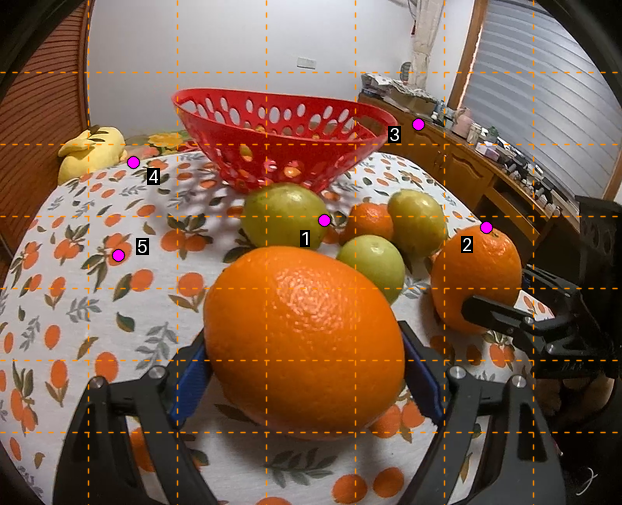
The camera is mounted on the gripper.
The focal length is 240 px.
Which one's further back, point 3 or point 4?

Point 3.

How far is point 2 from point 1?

About 12.6 centimetres.

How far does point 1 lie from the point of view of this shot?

About 16.9 centimetres.

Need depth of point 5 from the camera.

About 15.9 centimetres.

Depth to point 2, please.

About 14.4 centimetres.

